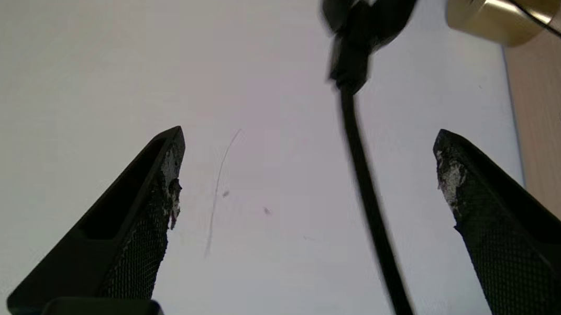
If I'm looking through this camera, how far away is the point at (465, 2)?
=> 20.2 inches
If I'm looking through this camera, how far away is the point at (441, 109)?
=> 19.4 inches
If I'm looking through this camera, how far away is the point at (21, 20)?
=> 15.8 inches
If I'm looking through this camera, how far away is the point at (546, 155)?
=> 17.6 inches
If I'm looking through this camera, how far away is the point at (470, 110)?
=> 19.8 inches
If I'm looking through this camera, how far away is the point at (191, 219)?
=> 14.1 inches
